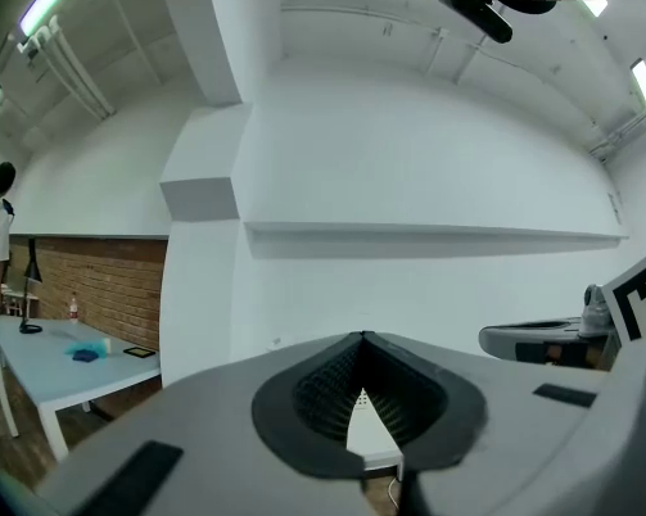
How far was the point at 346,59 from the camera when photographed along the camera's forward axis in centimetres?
118.0

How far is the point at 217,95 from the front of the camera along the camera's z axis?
31.39 inches

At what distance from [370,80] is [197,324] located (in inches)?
74.88

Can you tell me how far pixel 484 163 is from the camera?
0.95 metres

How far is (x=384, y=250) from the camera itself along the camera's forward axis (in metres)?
1.01

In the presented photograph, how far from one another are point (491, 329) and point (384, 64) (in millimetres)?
2077

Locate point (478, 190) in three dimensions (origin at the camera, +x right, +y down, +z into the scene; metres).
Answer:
(0.937, -0.404, 0.903)

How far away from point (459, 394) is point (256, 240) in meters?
1.08

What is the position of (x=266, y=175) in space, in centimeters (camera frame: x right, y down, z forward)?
(-30.0, -41.8, 94.4)

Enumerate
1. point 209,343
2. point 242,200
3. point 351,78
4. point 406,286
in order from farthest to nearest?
point 351,78, point 406,286, point 242,200, point 209,343

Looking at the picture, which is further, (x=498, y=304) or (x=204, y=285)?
(x=498, y=304)

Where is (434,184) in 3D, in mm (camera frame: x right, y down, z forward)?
(615, -410, 915)

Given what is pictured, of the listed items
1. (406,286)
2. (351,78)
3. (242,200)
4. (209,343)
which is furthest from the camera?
(351,78)

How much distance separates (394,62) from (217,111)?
1527 mm

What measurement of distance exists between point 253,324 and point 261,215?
0.54 m

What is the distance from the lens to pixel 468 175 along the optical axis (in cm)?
92.6

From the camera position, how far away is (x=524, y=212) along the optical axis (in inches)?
34.16

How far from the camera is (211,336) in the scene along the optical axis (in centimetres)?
77.2

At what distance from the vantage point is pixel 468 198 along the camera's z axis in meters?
0.90

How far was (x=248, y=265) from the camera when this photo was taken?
97.4cm

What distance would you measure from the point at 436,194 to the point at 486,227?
1.252 ft

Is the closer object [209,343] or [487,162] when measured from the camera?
[209,343]

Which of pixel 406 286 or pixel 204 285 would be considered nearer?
pixel 204 285
